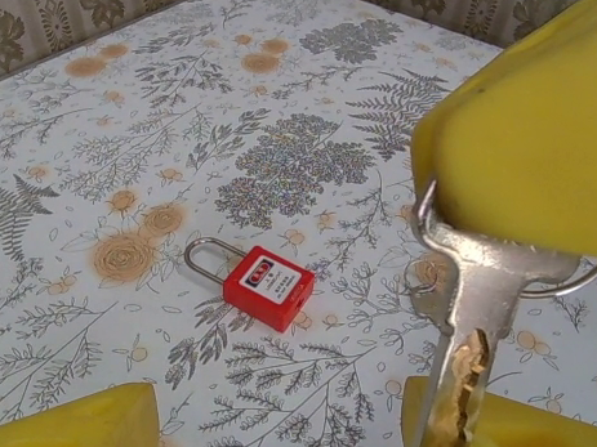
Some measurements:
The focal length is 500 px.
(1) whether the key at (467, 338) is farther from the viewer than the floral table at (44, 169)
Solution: No.
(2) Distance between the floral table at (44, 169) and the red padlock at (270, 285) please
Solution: 0.223 m.
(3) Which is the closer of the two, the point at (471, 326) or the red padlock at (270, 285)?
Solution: The point at (471, 326).
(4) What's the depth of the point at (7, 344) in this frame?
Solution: 0.288 m.
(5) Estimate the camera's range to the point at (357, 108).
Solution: 0.483 m.
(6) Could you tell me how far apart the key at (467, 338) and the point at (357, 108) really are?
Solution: 0.435 m.
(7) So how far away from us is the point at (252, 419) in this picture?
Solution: 0.270 m.
